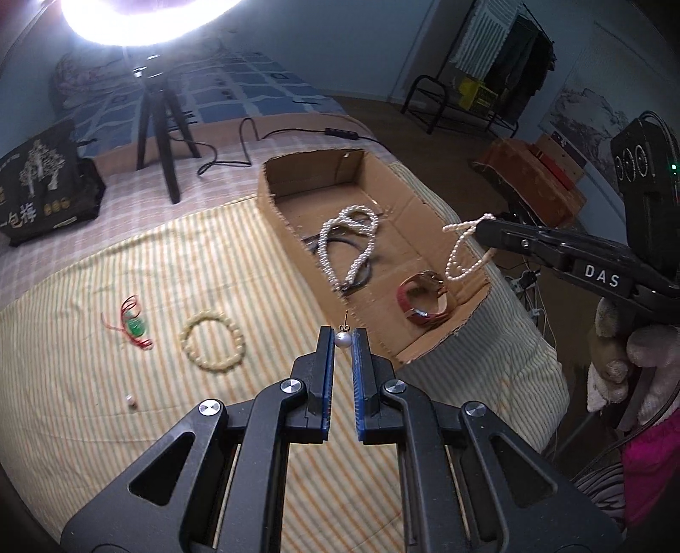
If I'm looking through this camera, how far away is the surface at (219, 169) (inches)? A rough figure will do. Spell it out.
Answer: Fourteen inches.
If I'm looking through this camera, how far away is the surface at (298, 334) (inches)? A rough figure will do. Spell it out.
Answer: Nine inches.
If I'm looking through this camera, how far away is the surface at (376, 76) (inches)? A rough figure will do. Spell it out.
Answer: Sixty-four inches.
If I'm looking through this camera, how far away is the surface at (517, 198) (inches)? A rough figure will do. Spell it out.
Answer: Fifty-one inches.
